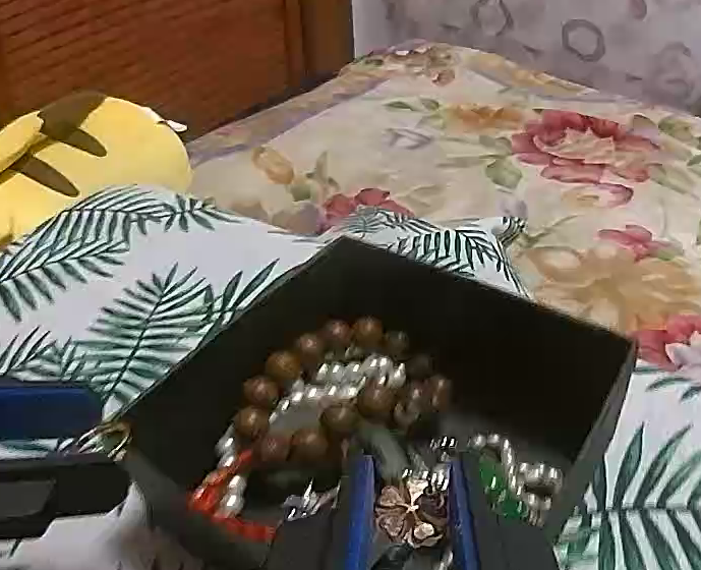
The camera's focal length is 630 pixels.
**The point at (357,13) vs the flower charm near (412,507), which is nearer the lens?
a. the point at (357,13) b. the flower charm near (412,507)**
b

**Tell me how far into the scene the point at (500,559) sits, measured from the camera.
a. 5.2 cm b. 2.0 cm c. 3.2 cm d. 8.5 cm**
d

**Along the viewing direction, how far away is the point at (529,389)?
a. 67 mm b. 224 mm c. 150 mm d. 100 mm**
b

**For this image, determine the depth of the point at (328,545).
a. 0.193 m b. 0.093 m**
b

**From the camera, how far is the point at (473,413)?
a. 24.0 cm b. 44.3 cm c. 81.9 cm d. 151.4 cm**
a

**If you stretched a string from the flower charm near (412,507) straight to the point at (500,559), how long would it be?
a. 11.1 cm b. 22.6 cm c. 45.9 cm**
a

